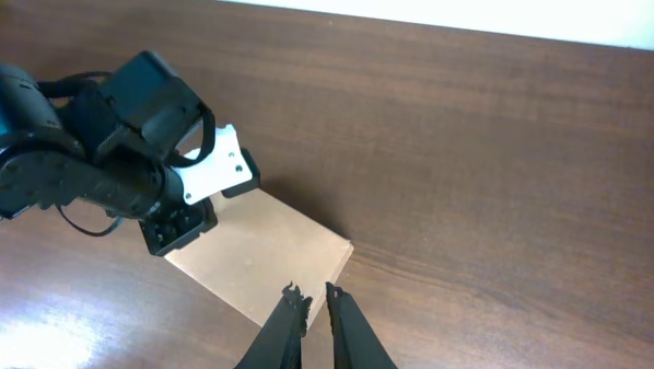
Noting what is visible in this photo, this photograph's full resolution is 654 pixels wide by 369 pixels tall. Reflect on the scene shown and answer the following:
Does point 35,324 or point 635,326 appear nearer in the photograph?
point 635,326

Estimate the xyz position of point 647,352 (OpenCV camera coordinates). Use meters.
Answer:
(0.393, 0.205, 0.446)

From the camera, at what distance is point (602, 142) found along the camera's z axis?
0.520 m

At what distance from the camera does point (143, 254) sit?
21.93 inches

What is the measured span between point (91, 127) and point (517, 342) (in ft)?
1.727

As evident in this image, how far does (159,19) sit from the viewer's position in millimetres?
690

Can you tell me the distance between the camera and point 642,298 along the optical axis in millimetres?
462

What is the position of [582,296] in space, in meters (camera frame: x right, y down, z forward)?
(0.333, 0.145, 0.470)

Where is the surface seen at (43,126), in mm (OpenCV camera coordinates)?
(-163, -33, 198)

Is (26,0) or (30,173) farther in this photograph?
(26,0)

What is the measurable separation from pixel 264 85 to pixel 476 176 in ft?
1.240

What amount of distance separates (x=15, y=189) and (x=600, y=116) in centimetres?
68.2

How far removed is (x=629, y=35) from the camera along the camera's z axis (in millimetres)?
534

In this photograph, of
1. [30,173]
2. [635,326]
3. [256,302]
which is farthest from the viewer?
[635,326]

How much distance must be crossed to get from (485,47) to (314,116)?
0.303 m

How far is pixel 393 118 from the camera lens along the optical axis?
22.46 inches

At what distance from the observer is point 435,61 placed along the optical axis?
58.9 centimetres

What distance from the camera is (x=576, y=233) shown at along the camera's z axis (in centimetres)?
49.1

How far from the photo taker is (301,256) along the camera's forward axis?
0.424 metres

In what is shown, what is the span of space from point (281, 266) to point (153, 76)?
256 millimetres

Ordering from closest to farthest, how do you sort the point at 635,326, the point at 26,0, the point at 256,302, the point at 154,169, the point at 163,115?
the point at 163,115, the point at 154,169, the point at 256,302, the point at 635,326, the point at 26,0

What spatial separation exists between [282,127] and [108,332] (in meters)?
0.414

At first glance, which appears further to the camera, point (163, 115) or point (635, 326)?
point (635, 326)
